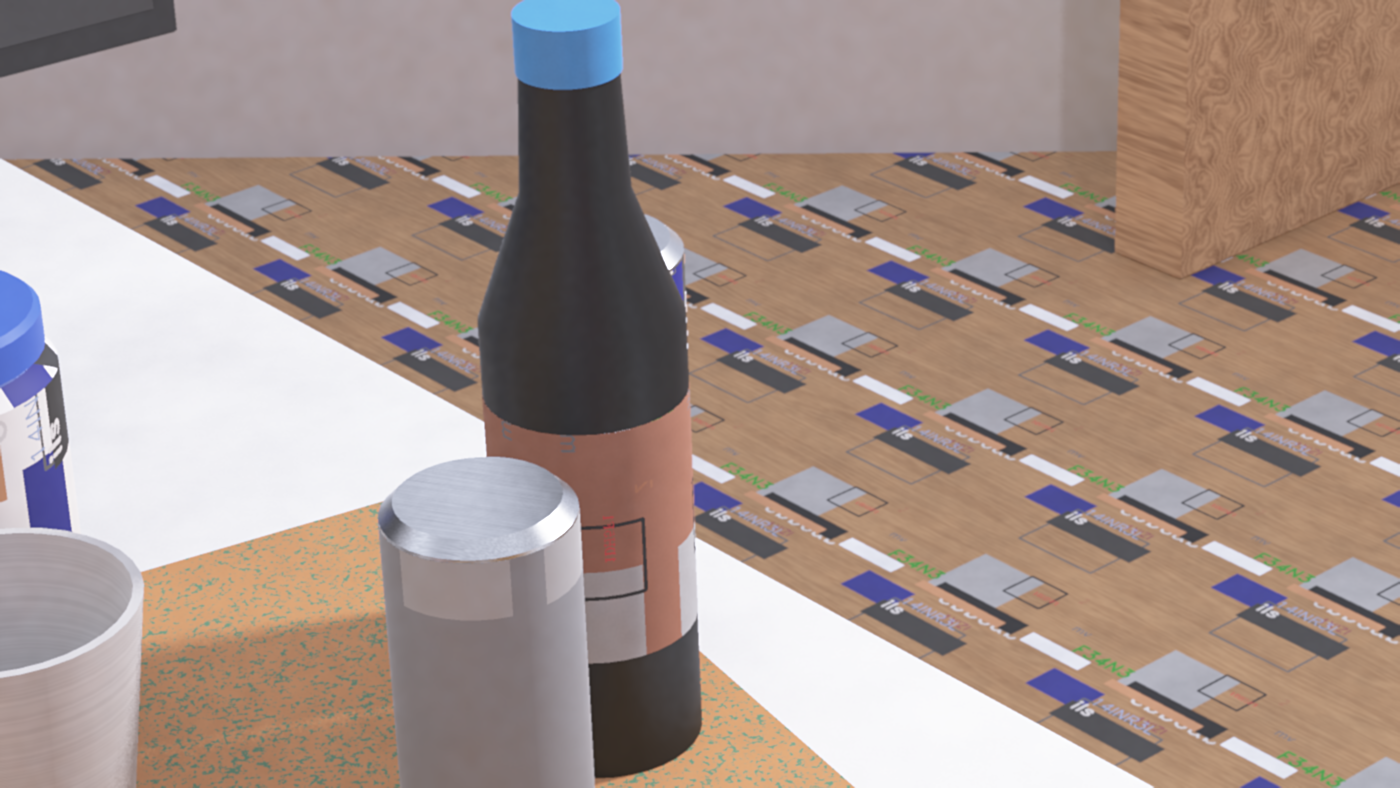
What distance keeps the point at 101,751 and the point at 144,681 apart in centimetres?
13.9

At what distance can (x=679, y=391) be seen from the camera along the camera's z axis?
1.04 m

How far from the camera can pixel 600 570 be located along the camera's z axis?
104.3cm

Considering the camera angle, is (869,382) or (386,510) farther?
(869,382)

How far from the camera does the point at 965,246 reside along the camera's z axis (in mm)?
3613

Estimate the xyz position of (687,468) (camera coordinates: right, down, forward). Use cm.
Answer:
(-0.4, 2.2, 105.2)

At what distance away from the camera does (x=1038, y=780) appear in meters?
1.07

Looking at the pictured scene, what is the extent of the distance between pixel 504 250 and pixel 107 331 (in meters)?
0.38

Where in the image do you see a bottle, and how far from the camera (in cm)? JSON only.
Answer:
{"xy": [599, 380], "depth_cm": 101.5}

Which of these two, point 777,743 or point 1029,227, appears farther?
point 1029,227

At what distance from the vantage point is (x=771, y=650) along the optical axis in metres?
1.14

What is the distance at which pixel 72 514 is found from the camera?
1.07 metres

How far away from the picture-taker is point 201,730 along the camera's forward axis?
3.629 feet

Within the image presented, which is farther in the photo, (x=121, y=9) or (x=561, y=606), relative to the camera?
(x=121, y=9)

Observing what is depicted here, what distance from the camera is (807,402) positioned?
10.904ft

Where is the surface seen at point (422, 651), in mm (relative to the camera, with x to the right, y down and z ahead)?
(-73, 67, 949)

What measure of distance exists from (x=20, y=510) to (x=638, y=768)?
196 mm

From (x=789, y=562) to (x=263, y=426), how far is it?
179.6 centimetres
